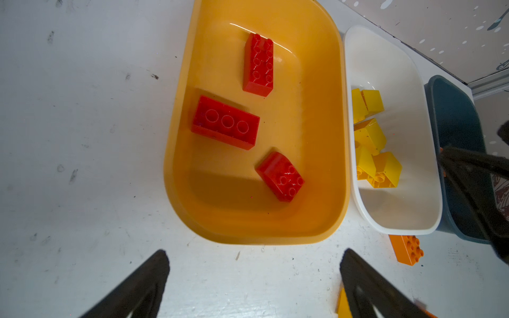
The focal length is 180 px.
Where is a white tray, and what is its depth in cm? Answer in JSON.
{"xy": [402, 210], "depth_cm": 25.8}
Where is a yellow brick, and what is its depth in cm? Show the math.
Pixel: (372, 97)
Edge pixels: (369, 89), (375, 113)
Span in pixels = √((375 - 369)² + (113 - 89)²) = 25 px
Real span ≈ 3.5 cm
Distance = focal length · real span / span in pixels = 180 · 3.5 / 25 = 25.2 cm
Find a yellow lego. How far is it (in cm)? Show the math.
Pixel: (370, 137)
Edge pixels: (363, 121), (374, 155)
Span in pixels = √((374 - 363)² + (155 - 121)²) = 36 px
Real span ≈ 4.8 cm
Distance = focal length · real span / span in pixels = 180 · 4.8 / 36 = 24.0 cm
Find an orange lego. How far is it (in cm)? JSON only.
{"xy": [409, 252], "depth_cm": 25.8}
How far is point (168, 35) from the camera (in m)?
0.197
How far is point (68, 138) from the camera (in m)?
0.147
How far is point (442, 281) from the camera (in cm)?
30.6
